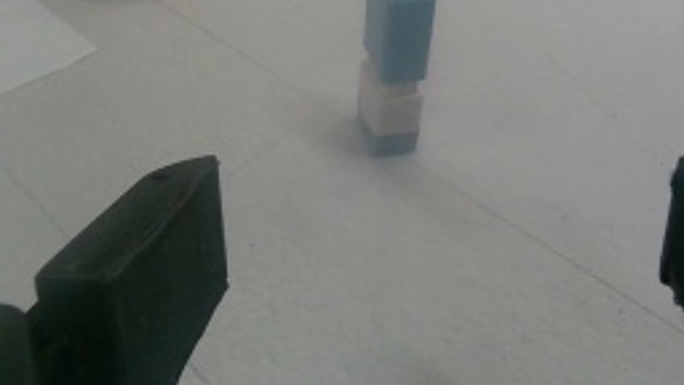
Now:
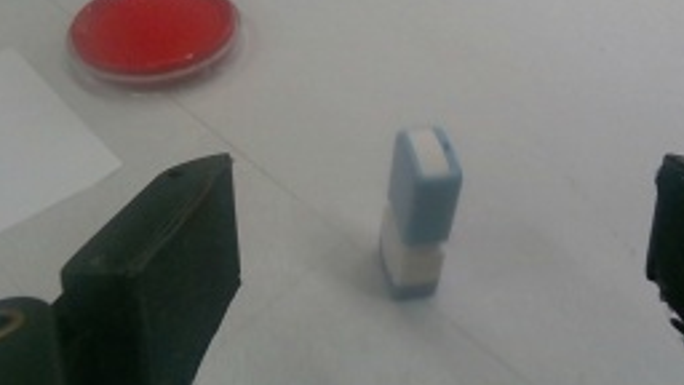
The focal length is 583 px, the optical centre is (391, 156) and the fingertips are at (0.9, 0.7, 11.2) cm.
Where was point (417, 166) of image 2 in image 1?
out of view
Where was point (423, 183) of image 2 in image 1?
[396, 0]
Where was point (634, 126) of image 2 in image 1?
[616, 15]
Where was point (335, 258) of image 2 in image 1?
[313, 122]
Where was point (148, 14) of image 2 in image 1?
out of view
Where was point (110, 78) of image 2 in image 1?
out of view
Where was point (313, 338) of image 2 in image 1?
[292, 189]
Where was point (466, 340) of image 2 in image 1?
[447, 189]
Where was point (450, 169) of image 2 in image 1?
out of view
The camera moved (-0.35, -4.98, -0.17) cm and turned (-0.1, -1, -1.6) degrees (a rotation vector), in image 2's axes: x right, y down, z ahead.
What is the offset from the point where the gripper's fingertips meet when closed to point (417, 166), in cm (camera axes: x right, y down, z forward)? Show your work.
In image 1: out of view, so can't triangulate
Depth ~ 16.2 cm
Right of the camera = (x - centre x) * depth / focal length = (417 - 391) * 16.2 / 583 = 0.7 cm
Down from the camera = (y - centre y) * depth / focal length = (166 - 156) * 16.2 / 583 = 0.3 cm
From the fingertips = (right, down, depth) - fingertips = (0.7, 0.3, 16.2) - (0.9, 0.7, 11.2) = (-0.2, -0.4, 5.0) cm
Between the fingers? no
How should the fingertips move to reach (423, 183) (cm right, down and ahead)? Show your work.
In image 1: (396, 0)
Lens distortion: small
Without the rotation = (396, 0) rotated by (0.1, 1, 1.6) degrees = (411, -1)
Shift in y = -1 - 183 = -184 px
Pixels from centre = -1 - 156 = -157 px
Depth = (focal length * move down - pixels from centre * move ahead) / shift = (583 * (-4.98) - (-157) * (-0.17)) / (-184) = (-2903.34 - 26.69) / (-184) = -2930.03 / (-184) = 15.9 cm
Right of the camera = (x - centre x) * depth / focal length = (423 - 391) * 15.9 / 583 = 0.9 cm
Down from the camera = (y - centre y) * depth / focal length = (183 - 156) * 15.9 / 583 = 0.7 cm
From the fingertips = (right, down, depth) - fingertips = (0.9, 0.7, 15.9) - (0.9, 0.7, 11.2) = (0.0, 0.0, 4.7) cm
Between the fingers? no
